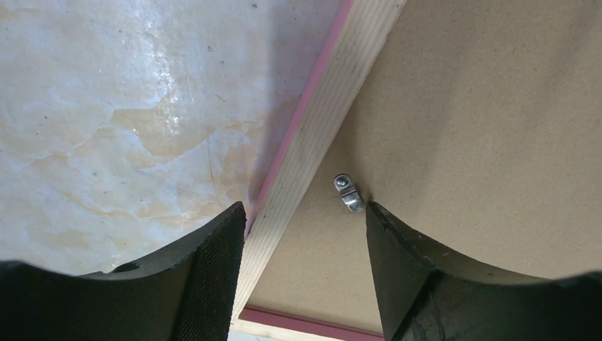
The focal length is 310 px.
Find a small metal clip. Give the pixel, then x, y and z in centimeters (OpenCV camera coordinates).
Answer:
(348, 193), at (2.1, 1.1, 15.2)

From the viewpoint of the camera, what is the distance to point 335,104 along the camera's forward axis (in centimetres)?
12.4

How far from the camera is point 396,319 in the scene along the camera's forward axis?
0.099 metres

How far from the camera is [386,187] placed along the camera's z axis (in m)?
0.152

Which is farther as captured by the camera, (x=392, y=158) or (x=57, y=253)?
(x=57, y=253)

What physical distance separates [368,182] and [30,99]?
15.1cm

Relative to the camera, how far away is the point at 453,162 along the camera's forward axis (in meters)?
0.144

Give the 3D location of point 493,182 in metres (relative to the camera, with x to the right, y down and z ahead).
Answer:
(0.093, 0.006, 0.150)

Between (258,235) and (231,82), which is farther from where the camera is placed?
(258,235)

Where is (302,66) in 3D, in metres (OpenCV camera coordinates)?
(-0.002, -0.041, 0.121)

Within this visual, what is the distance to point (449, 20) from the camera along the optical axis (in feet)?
0.363

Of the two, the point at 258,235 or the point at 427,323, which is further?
the point at 258,235

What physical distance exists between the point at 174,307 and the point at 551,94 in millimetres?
156

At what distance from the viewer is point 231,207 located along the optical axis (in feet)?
0.445

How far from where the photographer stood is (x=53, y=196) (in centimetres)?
15.4

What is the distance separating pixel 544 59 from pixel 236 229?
139mm

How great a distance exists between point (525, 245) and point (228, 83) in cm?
18.3

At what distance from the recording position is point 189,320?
76mm
